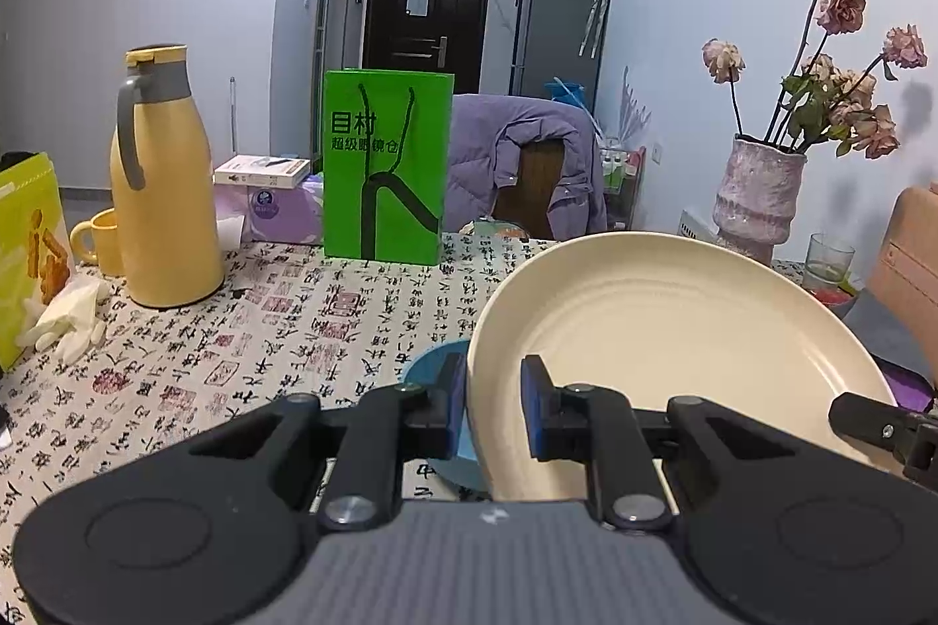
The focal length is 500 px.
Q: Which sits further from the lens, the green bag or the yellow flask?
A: The green bag lies farther out.
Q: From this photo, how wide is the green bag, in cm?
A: About 17.8 cm, judging by the image.
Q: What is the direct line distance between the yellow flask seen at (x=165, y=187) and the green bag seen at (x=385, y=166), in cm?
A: About 30.5 cm.
